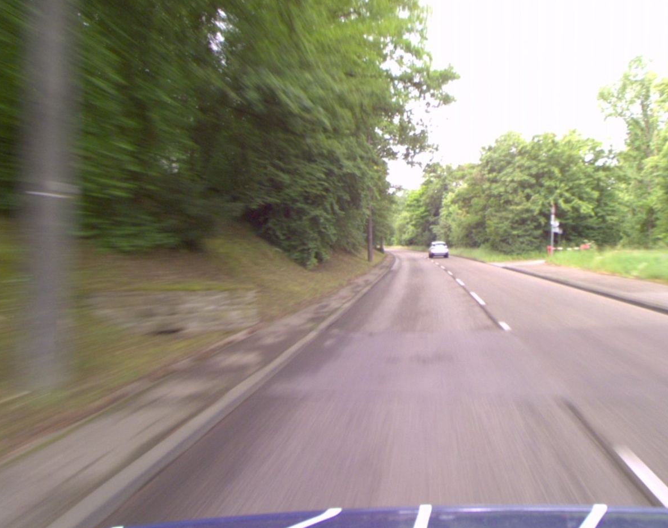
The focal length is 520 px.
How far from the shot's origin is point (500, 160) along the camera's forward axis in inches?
1539

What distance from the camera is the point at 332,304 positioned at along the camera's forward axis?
45.5 feet

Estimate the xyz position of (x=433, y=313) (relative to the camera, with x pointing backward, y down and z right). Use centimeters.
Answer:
(-1191, 116, 242)

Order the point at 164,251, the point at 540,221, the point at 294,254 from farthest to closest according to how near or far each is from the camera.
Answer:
the point at 540,221
the point at 294,254
the point at 164,251

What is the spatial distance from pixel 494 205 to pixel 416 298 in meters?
27.4

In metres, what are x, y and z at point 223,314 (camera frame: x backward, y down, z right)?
(-9.30, 0.85, -1.75)

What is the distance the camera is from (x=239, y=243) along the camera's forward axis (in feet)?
55.3

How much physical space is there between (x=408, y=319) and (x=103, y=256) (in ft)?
19.2

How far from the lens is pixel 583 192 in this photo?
1411 inches

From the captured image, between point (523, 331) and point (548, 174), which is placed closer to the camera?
point (523, 331)

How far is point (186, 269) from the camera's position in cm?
1195

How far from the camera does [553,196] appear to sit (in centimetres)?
3611

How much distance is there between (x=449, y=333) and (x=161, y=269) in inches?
227

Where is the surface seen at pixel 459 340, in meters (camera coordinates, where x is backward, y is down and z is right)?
(-8.93, 1.36, 2.28)

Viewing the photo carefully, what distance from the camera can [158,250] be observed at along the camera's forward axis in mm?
11346

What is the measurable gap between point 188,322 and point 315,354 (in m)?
2.13

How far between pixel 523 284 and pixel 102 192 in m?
15.3

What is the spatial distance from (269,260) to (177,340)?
877 centimetres

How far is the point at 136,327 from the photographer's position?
8.20m

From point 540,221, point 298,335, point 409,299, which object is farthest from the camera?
point 540,221

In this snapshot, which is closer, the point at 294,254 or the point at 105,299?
the point at 105,299

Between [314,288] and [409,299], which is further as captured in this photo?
[314,288]

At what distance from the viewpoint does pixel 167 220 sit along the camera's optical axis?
11838 mm
